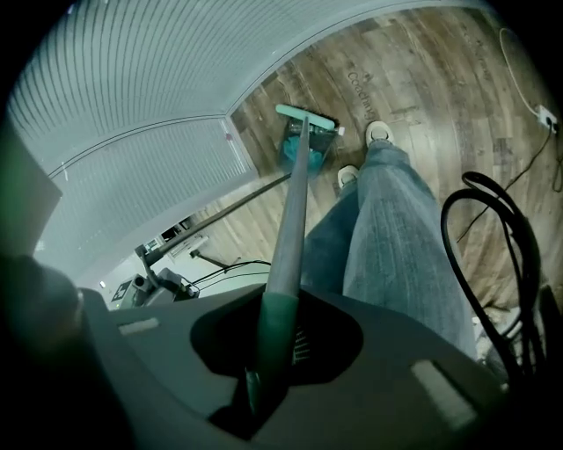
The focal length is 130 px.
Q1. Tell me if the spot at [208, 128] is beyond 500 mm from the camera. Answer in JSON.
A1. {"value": true}

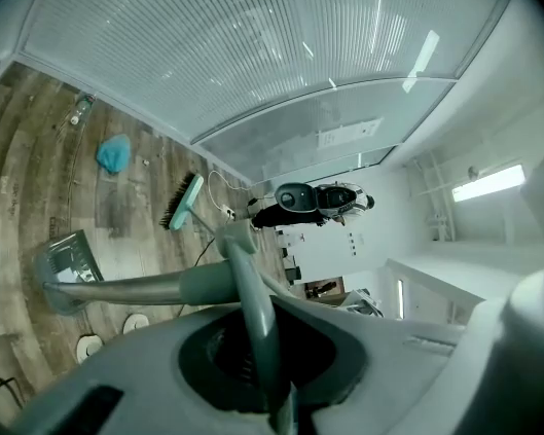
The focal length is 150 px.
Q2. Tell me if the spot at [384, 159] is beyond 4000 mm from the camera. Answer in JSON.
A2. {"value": false}

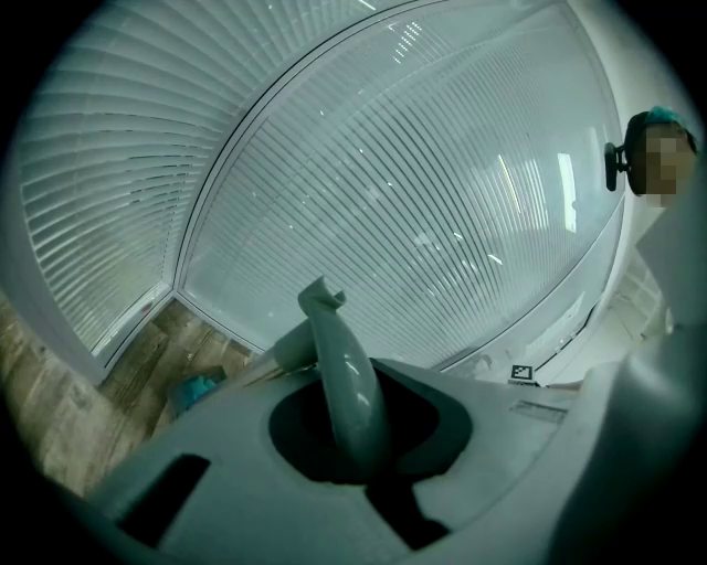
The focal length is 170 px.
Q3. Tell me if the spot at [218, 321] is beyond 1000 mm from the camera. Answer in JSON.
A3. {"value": false}

